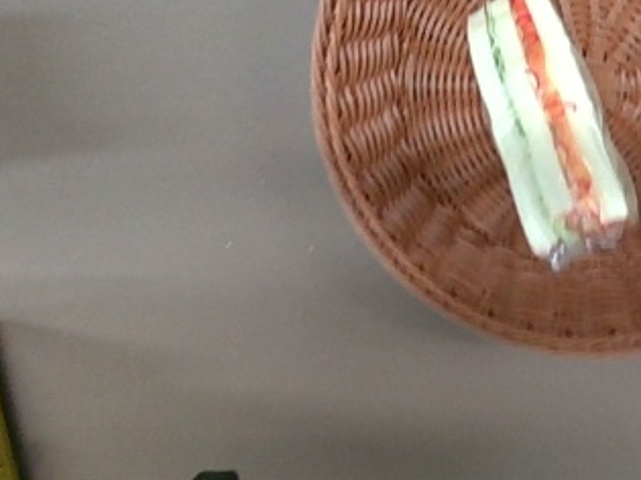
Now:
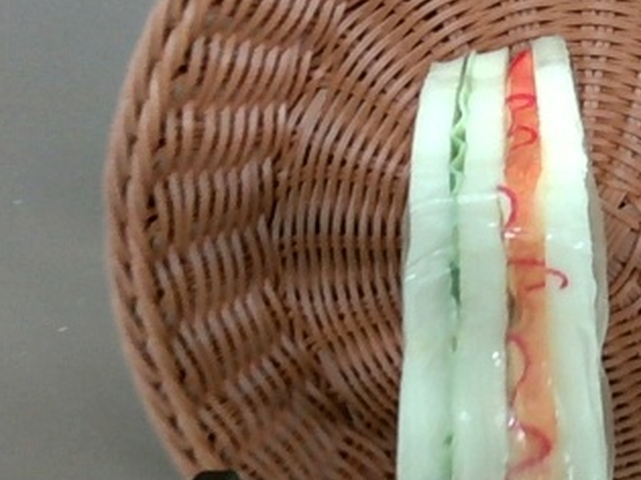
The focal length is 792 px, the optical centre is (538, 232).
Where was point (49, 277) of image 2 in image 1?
[294, 219]
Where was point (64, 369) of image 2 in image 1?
[320, 269]
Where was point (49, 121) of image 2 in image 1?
[264, 128]
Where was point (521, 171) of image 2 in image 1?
[535, 58]
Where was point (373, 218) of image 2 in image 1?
[465, 118]
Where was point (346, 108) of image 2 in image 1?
[428, 59]
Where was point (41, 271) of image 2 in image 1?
[289, 217]
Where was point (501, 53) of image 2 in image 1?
out of view
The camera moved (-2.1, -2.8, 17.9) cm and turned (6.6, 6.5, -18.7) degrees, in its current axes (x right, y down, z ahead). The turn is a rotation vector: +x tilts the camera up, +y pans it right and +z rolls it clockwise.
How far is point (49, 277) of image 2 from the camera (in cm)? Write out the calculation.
Same point in image 1: (294, 219)
Lens distortion: small
Corrected for the turn = (294, 219) rotated by (-6.6, -6.5, 18.7) degrees = (196, 214)
Disparity in x = 196 - 49 = 147 px
Pixels from centre = 196 - 538 = -342 px
Depth = (focal length * move right - pixels from centre * move ahead) / disparity = (792 * (-2.1) - (-342) * 17.9) / 147 = (-1663.2 - (-6121.8)) / 147 = 4458.6 / 147 = 30.3 cm
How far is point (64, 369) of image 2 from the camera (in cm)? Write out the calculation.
Same point in image 1: (320, 269)
Lens distortion: small
Corrected for the turn = (320, 269) rotated by (-6.6, -6.5, 18.7) degrees = (204, 272)
Disparity in x = 204 - 64 = 140 px
Pixels from centre = 204 - 538 = -334 px
Depth = (focal length * move right - pixels from centre * move ahead) / disparity = (792 * (-2.1) - (-334) * 17.9) / 140 = (-1663.2 - (-5978.6)) / 140 = 4315.4 / 140 = 30.8 cm
